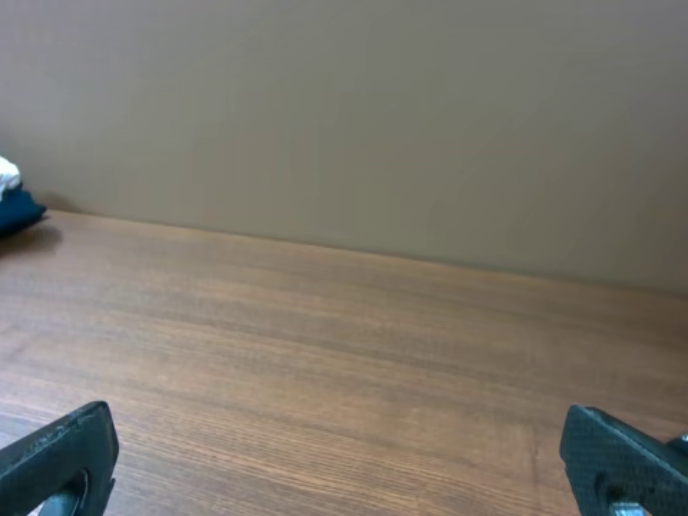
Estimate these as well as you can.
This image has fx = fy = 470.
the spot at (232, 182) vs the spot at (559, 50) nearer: the spot at (559, 50)
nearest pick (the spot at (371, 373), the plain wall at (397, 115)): the spot at (371, 373)
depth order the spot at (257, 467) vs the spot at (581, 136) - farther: the spot at (581, 136)
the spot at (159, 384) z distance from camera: 15.1 in
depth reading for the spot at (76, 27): 23.7 in
